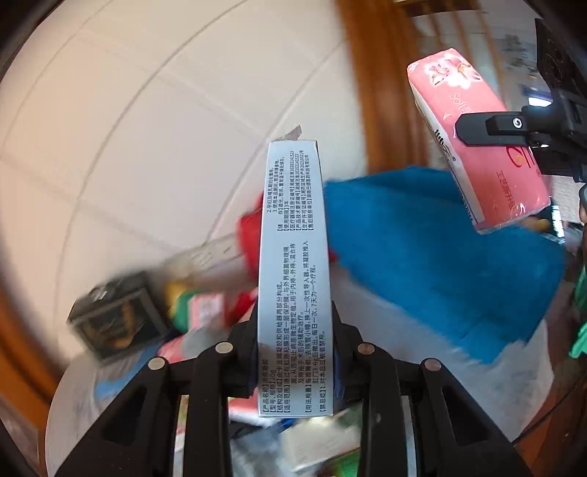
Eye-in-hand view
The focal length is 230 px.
distance from camera to the long silver box at (294, 264) (meters)? A rough figure will do. Just the number.
0.10

How far is the spot at (124, 364) from me, looking through this camera (meters)? A rough figure will do. Just the number.
0.43

depth of the table at (385, 330)
Report lengths in meters. A rough figure will do. Just the number.
0.47

Which of these is closer to the viewer: the spot at (353, 383) or the spot at (261, 183)?
spot at (353, 383)

